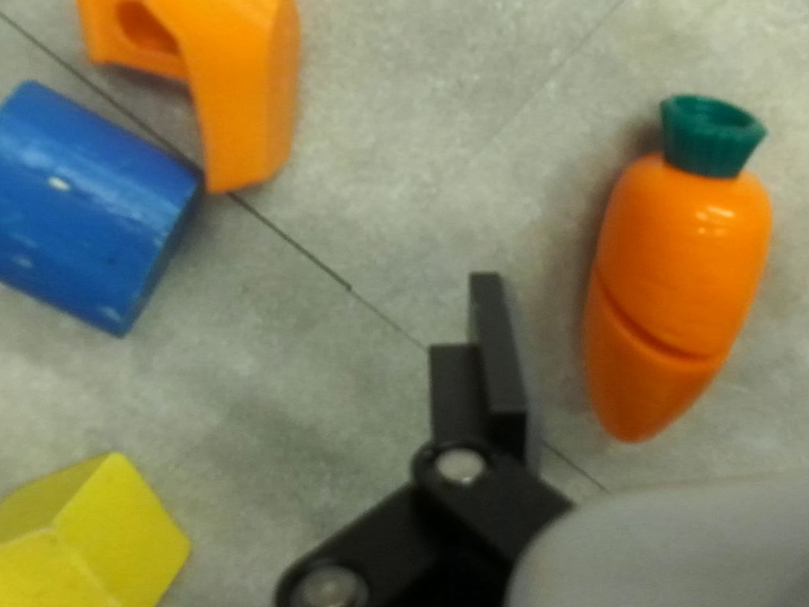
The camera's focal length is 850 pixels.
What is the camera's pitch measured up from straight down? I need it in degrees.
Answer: 29
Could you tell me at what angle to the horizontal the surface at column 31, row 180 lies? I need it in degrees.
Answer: 18
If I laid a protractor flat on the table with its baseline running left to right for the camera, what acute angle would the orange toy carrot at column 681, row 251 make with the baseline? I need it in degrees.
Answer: 81
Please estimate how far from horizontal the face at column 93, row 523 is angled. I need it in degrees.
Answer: 75
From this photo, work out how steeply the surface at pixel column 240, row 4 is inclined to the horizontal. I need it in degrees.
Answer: 30
